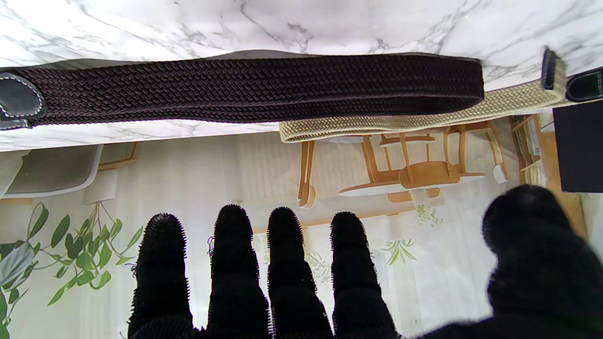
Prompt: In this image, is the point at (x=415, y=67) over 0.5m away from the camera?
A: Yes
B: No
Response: B: No

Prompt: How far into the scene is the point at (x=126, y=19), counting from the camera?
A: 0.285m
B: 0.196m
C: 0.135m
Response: C: 0.135m

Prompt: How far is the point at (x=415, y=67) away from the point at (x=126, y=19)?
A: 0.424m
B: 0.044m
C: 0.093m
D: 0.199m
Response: D: 0.199m

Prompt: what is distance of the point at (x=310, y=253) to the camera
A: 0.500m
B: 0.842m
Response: A: 0.500m

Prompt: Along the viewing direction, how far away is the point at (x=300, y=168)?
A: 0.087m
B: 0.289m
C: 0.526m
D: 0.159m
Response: C: 0.526m

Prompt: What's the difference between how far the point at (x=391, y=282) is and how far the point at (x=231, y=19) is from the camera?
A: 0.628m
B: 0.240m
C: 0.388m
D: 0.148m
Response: C: 0.388m

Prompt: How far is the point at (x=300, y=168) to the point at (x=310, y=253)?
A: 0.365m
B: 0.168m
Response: B: 0.168m

